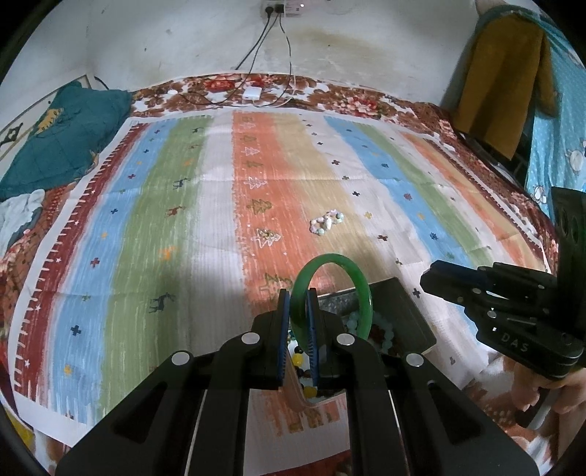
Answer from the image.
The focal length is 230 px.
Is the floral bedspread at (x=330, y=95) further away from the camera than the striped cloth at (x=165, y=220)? Yes
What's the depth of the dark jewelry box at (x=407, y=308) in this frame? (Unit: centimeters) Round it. 21 cm or so.
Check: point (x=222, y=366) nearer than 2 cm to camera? No
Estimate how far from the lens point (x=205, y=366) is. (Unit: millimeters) That's 63 mm.
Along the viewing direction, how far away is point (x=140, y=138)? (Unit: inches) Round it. 19 in.
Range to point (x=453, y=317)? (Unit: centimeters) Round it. I'd estimate 26 cm.
